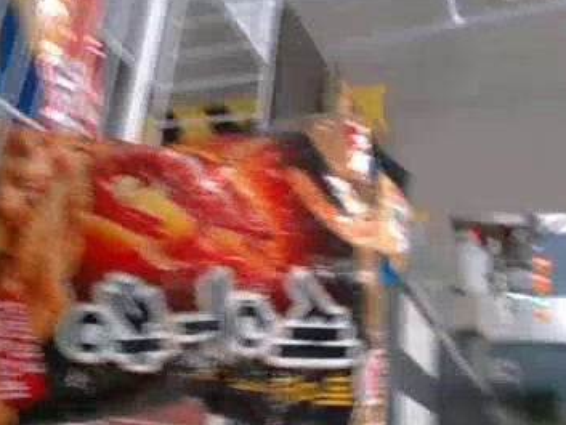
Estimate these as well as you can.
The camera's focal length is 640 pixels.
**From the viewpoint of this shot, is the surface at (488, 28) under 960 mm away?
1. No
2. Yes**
1

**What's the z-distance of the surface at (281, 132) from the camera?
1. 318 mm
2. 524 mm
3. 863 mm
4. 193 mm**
1

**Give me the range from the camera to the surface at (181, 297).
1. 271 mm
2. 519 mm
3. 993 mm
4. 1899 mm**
1

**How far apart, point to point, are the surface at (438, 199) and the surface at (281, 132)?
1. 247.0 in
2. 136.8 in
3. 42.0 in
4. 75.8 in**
4

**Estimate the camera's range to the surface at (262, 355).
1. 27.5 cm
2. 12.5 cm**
1

